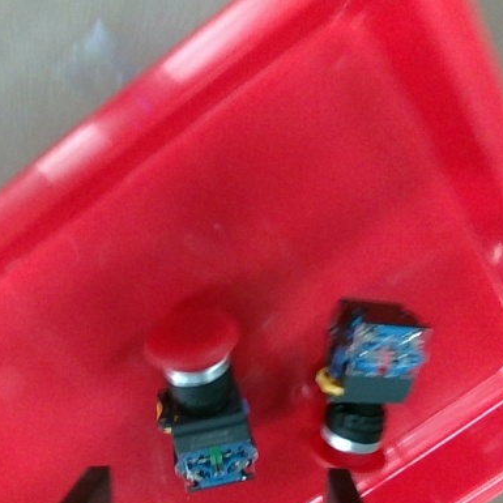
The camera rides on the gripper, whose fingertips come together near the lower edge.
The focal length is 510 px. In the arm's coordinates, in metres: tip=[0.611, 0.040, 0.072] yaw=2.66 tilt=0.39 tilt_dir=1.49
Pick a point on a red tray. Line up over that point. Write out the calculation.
Red tray: pixel (323, 149)
Spot straight below the gripper: (206, 397)
Offset right in the picture ≈ 0.054 m
Offset up in the picture ≈ 0.093 m
Picture right, in the arm's axes = (cos(yaw), sin(yaw)) = (cos(2.66), sin(2.66)) = (-0.886, 0.463)
Picture up, in the arm's axes = (-sin(yaw), cos(yaw)) = (-0.463, -0.886)
Move = offset right × picture right + offset up × picture up = 0.054 × (-0.886, 0.463) + 0.093 × (-0.463, -0.886) = (-0.091, -0.057) m
New position = tip + move = (0.611, 0.040) + (-0.091, -0.057) = (0.520, -0.017) m
Distance to move = √((-0.091)² + (-0.057)²) = 0.107 m
Lined up before the move (within 0.02 m)? 0.107 ≥ 0.02, so no
